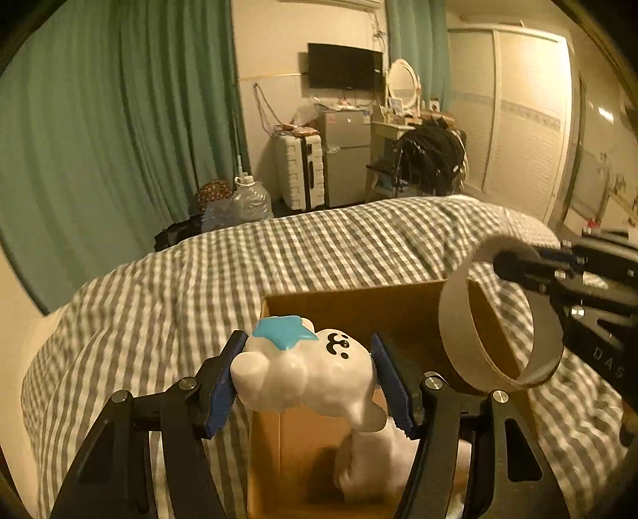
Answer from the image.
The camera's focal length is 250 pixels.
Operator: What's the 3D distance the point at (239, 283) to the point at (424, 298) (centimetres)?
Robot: 23.7 cm
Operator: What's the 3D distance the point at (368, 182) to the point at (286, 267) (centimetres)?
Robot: 140.8 cm
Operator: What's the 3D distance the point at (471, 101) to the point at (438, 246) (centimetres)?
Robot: 266.1 cm
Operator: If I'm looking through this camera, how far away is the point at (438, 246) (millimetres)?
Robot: 361 mm
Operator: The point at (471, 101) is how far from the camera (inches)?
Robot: 65.7 in
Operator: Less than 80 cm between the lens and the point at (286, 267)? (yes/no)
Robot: yes
